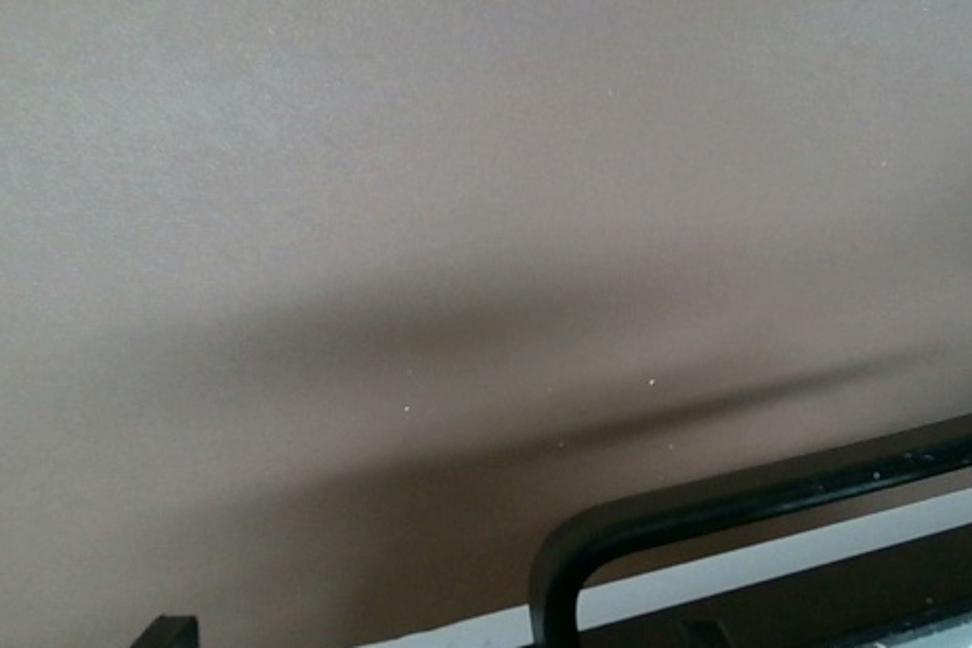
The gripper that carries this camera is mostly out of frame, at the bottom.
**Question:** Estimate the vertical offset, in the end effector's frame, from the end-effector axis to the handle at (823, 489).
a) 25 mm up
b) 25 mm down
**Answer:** a)

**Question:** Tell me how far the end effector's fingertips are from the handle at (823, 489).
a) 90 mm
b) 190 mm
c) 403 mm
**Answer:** a)

